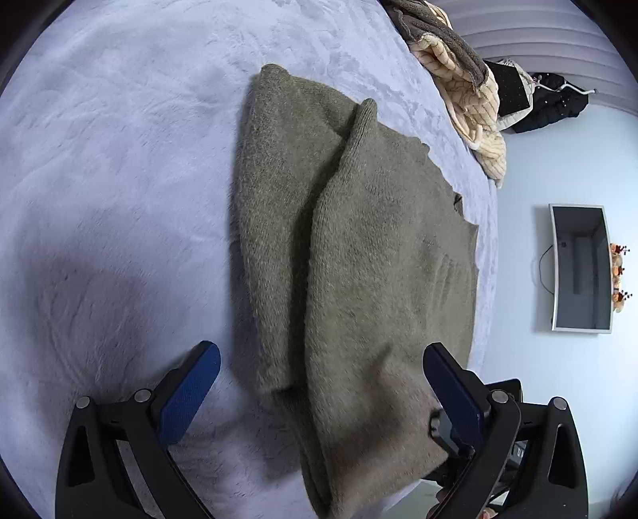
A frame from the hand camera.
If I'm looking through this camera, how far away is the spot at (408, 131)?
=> roughly 0.222 m
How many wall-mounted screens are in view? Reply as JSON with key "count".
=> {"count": 1}
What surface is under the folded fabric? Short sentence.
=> It's lying on a soft, pale lavender-grey cover.
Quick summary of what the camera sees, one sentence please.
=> A black two-jaw gripper with blue pads is open near a folded olive-brown cloth, with other clothes and a white-framed screen in the background.
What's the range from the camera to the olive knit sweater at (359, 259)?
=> roughly 0.135 m
